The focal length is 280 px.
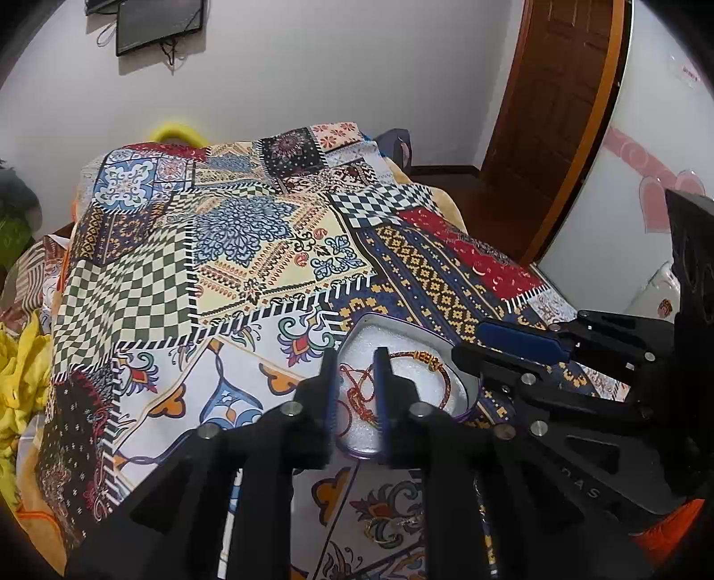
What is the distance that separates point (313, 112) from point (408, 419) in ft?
4.806

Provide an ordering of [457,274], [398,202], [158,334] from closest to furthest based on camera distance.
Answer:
1. [158,334]
2. [457,274]
3. [398,202]

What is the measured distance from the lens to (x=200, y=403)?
16.4cm

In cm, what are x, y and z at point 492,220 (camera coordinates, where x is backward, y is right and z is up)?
(-160.0, 87.3, 43.6)

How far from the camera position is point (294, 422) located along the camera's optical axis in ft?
0.239

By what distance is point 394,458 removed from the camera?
6.4 cm

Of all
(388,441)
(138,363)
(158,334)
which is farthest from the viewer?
(158,334)

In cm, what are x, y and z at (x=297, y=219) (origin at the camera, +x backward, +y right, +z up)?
(-29.1, -6.6, 7.5)

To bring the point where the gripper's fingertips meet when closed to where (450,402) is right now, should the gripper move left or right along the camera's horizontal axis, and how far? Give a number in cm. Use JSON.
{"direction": "right", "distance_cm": 5.7}

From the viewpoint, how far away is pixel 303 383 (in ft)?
0.319

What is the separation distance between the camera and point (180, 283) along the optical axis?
0.747 ft

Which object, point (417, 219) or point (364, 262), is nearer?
point (364, 262)

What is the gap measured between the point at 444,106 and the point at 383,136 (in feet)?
1.905

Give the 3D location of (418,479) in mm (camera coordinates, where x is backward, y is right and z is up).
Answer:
(-143, 39, -124)

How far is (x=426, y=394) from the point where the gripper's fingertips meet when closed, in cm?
6.3

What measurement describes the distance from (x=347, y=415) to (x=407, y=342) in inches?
2.59

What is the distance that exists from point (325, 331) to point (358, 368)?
0.181ft

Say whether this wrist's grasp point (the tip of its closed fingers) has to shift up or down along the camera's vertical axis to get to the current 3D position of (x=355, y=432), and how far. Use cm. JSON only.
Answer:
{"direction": "down", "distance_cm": 5.2}

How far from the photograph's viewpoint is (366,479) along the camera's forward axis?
0.144 metres

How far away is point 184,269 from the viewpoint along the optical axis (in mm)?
236

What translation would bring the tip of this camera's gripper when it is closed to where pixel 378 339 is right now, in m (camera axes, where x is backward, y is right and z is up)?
(-0.060, 0.015, -0.002)

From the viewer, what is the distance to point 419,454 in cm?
6.3

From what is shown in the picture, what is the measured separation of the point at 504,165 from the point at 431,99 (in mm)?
743

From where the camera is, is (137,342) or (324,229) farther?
(324,229)

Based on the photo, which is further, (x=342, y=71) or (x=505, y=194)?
(x=505, y=194)

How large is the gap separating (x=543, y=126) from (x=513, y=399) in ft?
6.365

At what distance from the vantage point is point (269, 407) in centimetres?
17.5
